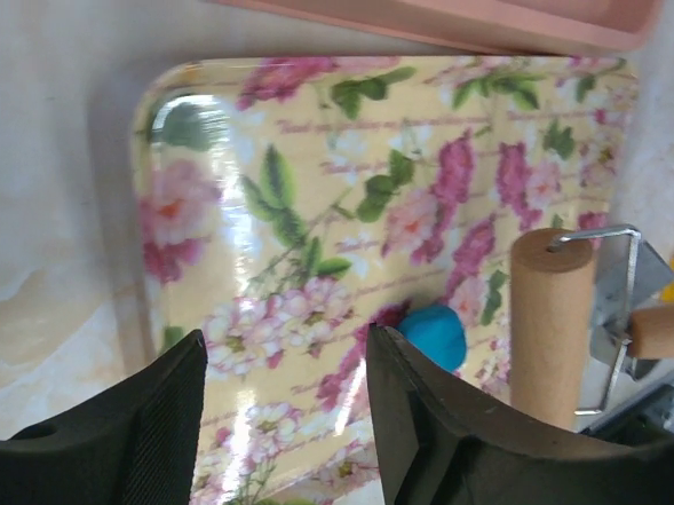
For the quickest grab of the wooden roller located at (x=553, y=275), should the gripper parked at the right or left edge of the picture be used? -> right
To drag the wooden roller toward the centre of the photo, which way should it be pulled, left or right? -> left
